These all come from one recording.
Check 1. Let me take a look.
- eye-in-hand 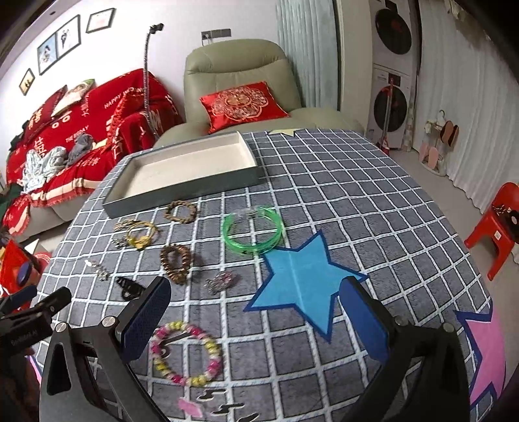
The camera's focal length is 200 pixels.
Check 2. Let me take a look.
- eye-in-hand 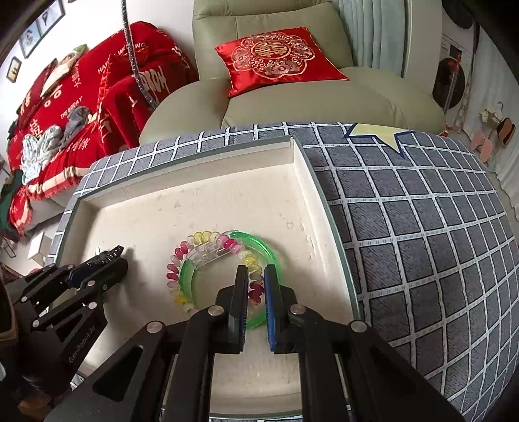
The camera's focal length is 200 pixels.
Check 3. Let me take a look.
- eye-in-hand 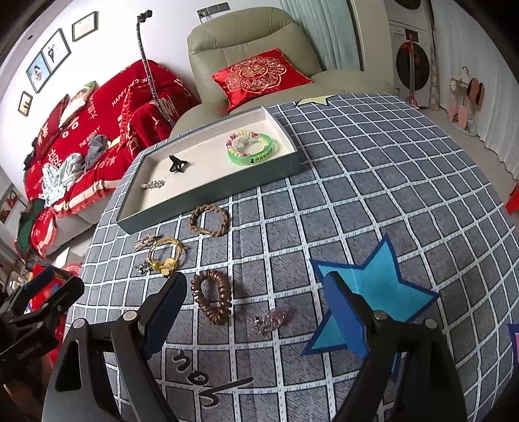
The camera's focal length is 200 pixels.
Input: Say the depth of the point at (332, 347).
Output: 128 millimeters
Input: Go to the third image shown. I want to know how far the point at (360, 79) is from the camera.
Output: 607 millimeters
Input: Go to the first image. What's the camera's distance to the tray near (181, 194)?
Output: 310 millimeters
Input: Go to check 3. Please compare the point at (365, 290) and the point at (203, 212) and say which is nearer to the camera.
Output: The point at (365, 290)
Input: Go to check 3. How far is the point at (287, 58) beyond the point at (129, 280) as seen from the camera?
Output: 636 millimeters
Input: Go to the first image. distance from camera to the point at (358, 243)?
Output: 225 millimeters
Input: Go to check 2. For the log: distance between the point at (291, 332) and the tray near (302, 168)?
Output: 139 millimeters
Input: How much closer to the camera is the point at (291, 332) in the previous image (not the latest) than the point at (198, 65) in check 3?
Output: 853 millimeters
